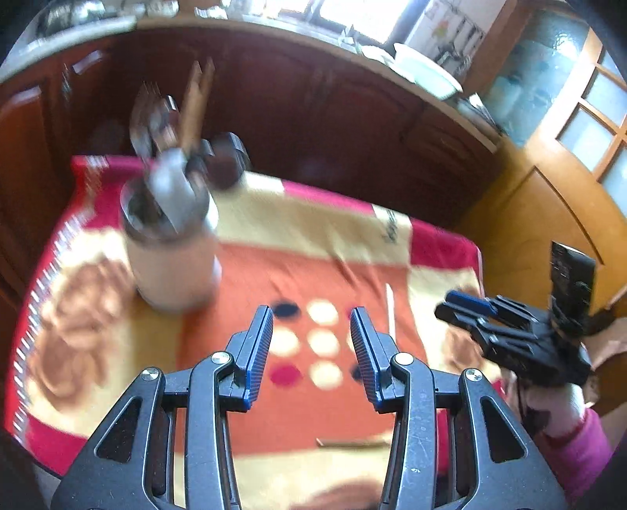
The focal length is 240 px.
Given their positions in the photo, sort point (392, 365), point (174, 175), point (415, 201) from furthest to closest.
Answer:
point (415, 201) > point (174, 175) > point (392, 365)

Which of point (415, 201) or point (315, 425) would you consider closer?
point (315, 425)

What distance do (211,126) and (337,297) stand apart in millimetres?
907

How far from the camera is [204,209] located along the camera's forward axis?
184 mm

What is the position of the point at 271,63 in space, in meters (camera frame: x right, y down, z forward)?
(-0.140, -0.696, 0.658)

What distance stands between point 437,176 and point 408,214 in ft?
0.955

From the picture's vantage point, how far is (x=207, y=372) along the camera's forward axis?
0.230ft

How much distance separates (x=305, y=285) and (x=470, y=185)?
1218 mm

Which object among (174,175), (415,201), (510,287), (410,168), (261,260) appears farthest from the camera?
(415,201)

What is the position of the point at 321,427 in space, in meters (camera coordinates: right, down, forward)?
(0.012, 0.189, 0.221)

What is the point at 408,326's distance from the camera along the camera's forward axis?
1.147ft

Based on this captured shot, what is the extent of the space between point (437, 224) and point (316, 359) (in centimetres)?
128.8

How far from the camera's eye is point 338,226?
14.68 inches

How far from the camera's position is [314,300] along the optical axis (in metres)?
0.320

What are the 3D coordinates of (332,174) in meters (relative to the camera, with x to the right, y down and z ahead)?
(0.102, -0.385, 1.084)

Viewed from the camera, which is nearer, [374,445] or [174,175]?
[174,175]

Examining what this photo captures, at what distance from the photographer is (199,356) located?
22.2 cm

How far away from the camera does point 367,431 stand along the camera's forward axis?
232mm

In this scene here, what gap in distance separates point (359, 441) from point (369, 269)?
0.843 ft

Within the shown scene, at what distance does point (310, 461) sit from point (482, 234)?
1.214m

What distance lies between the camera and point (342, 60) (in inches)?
25.67

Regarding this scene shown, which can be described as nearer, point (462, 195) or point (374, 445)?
point (374, 445)

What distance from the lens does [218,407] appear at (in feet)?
0.191
